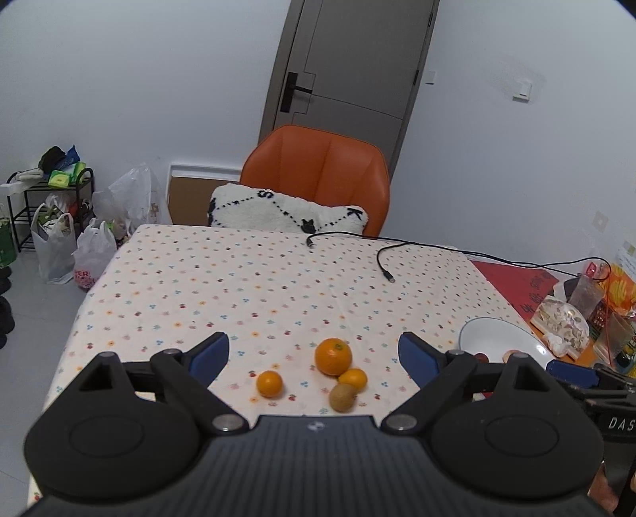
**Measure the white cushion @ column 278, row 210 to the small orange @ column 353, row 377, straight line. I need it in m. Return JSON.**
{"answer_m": 0.65}

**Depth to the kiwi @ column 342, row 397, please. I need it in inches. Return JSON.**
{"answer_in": 10}

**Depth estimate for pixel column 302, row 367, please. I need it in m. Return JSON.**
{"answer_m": 0.30}

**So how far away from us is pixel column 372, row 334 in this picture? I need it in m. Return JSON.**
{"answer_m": 0.36}

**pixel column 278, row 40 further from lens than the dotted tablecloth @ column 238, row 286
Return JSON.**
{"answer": true}

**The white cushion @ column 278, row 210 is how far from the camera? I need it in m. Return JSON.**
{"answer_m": 0.85}

